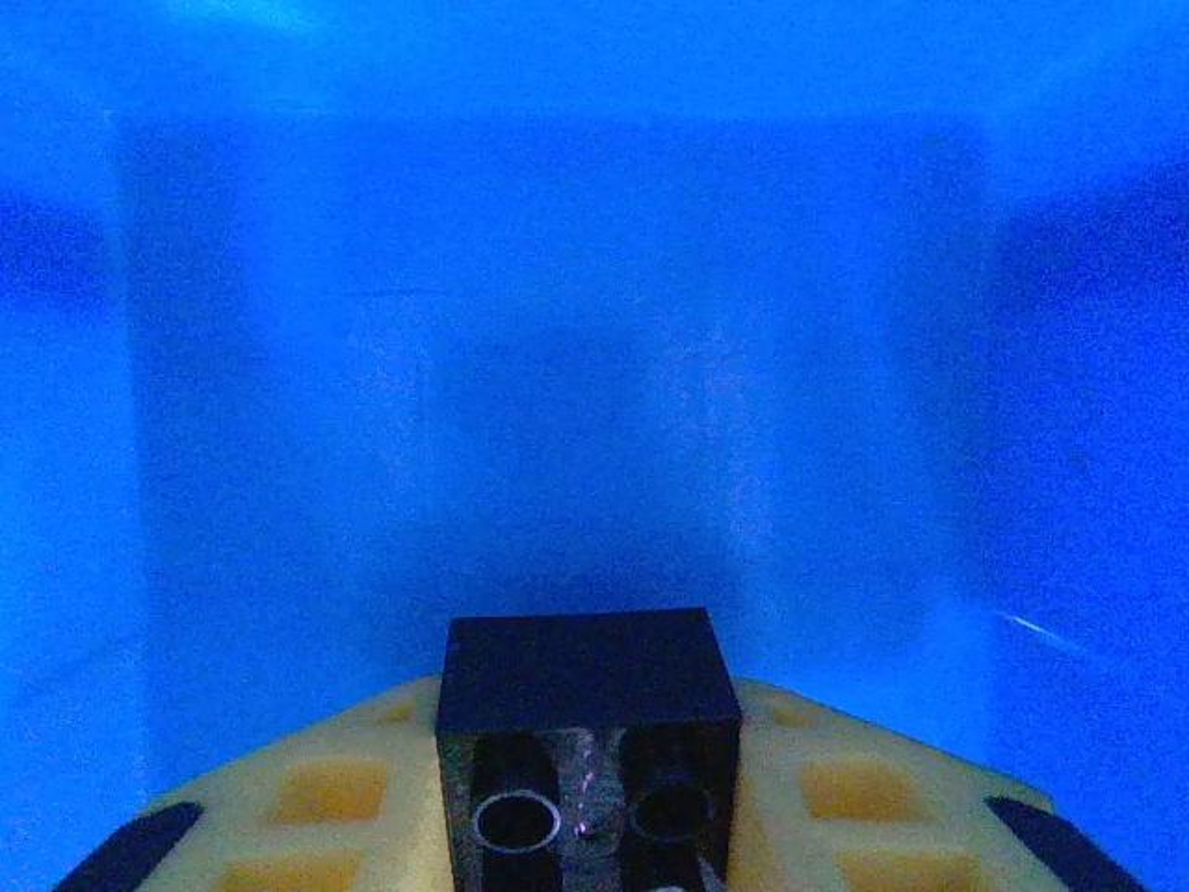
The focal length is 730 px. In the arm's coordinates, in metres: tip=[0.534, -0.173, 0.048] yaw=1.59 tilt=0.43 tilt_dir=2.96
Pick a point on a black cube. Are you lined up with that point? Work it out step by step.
Black cube: at (587, 729)
Spot straight below the gripper: (590, 724)
Gap right in the picture ≈ -0.002 m
Gap up in the picture ≈ 0.007 m
Picture right, in the arm's axes = (cos(yaw), sin(yaw)) = (cos(1.59), sin(1.59)) = (-0.019, 1.000)
Picture up, in the arm's axes = (-sin(yaw), cos(yaw)) = (-1.000, -0.019)
Move = gap right · picture right + gap up · picture up = -0.002 · (-0.019, 1.000) + 0.007 · (-1.000, -0.019) = (-0.007, -0.002) m
New position = tip + move = (0.534, -0.173) + (-0.007, -0.002) = (0.527, -0.175) m
Length of the move = √((-0.007)² + (-0.002)²) = 0.007 m
Lined up (within 0.02 m)? 0.007 < 0.02, so yes
